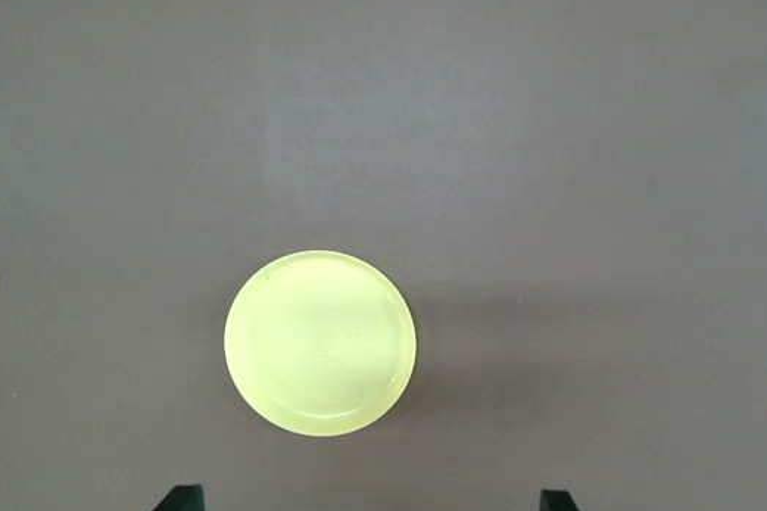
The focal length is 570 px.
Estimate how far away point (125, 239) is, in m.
0.551
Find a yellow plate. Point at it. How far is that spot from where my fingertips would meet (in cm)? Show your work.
Where the fingertips would meet: pixel (376, 501), depth ≈ 16.4 cm
Yellow plate: pixel (320, 343), depth ≈ 57.0 cm
Ahead = object depth - fingertip depth = 57.0 - 16.4 = 40.6 cm
Right of the fingertips ≈ -8.3 cm
Down from the fingertips ≈ -1.0 cm
Distance = sqrt(ahead^2 + right^2 + down^2) = sqrt(40.6^2 + (-8.3)^2 + (-1.0)^2) = 41.5 cm
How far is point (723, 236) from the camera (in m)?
0.561
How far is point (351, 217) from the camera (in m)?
0.552
